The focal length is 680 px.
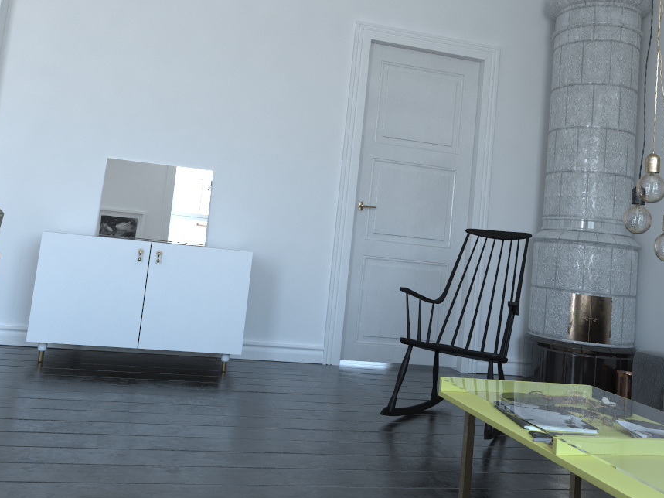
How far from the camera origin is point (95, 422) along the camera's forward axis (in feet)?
9.48

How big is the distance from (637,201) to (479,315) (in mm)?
3324

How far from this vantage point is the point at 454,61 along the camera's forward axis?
5127 millimetres

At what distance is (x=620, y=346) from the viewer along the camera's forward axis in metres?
4.68

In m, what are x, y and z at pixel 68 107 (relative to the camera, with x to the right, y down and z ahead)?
(-1.73, -0.92, 4.37)

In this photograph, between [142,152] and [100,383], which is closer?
[100,383]

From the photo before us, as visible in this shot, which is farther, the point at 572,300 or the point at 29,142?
the point at 572,300

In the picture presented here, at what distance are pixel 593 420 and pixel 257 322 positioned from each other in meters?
4.92

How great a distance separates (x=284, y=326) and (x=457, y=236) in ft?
4.84

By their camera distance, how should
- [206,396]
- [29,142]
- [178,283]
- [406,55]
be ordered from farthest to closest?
[406,55] > [29,142] > [178,283] > [206,396]

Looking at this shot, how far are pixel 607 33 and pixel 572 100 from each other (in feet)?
1.74

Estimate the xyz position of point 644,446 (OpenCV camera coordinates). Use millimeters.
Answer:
(3470, 2172, 7918)

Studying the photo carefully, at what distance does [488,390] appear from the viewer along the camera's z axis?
7.81m

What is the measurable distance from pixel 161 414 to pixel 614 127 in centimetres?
353

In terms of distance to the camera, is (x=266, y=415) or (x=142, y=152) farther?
(x=142, y=152)

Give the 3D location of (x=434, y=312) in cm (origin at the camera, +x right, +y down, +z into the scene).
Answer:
(76, 46, 514)

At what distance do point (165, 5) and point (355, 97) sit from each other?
4.84 feet

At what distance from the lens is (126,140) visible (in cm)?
447

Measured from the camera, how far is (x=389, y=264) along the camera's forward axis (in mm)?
5043

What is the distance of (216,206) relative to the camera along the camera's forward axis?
464 centimetres

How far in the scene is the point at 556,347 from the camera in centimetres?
472

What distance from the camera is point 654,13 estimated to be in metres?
4.88

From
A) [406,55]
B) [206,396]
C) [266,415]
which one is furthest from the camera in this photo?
[406,55]
